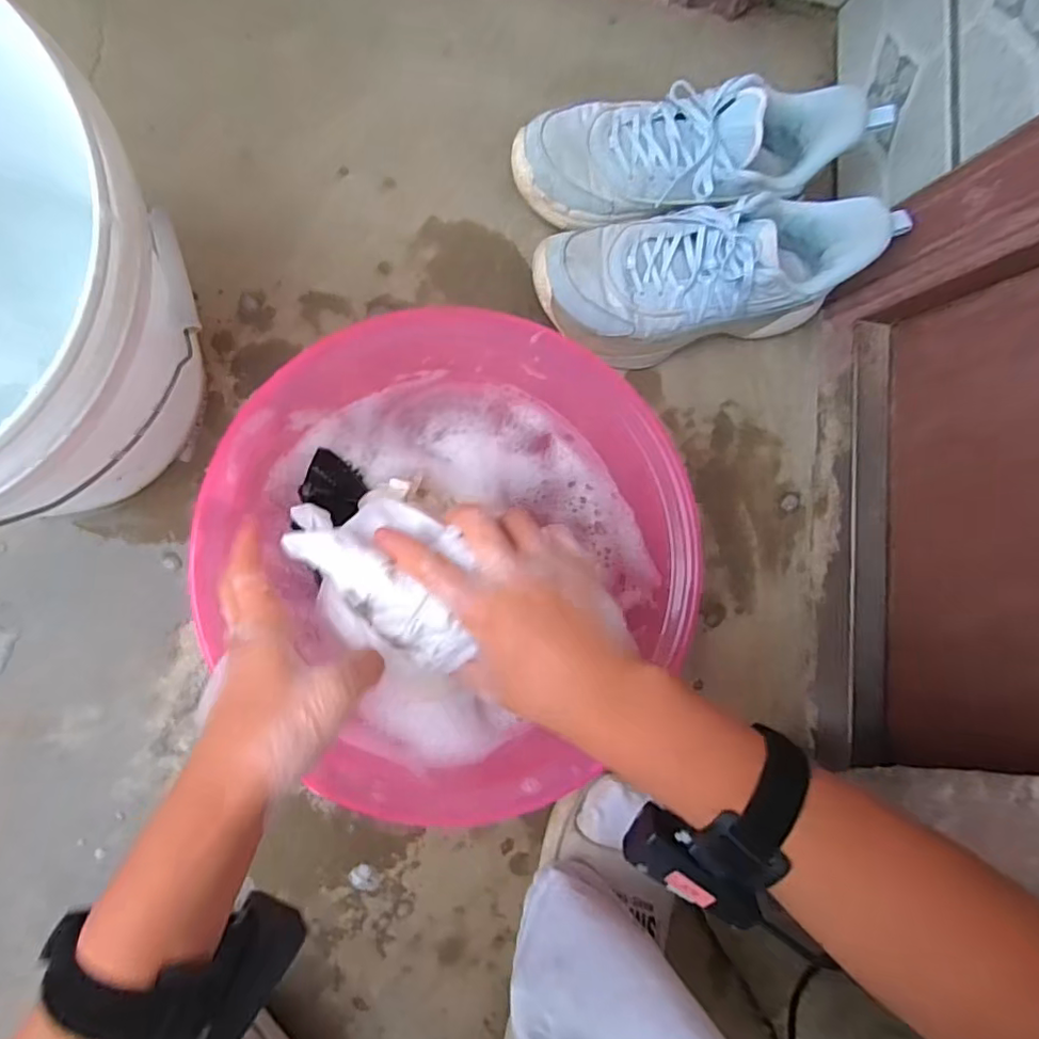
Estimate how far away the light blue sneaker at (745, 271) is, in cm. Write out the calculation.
Edges: (538, 300), (910, 228)
True size parallel to the image plane ≈ 31.9 cm
Apparent size = sqrt((910 - 538)^2 + (300 - 228)^2) = 379 px
Focal length ≈ 610 px
Depth = focal length * true size / apparent size = 610 * 31.9 / 379 = 51.3 cm
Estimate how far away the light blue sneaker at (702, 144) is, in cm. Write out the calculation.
Edges: (513, 175), (893, 117)
True size parallel to the image plane ≈ 31.7 cm
Apparent size = sqrt((893 - 513)^2 + (175 - 117)^2) = 384 px
Depth = focal length * true size / apparent size = 610 * 31.7 / 384 = 50.4 cm
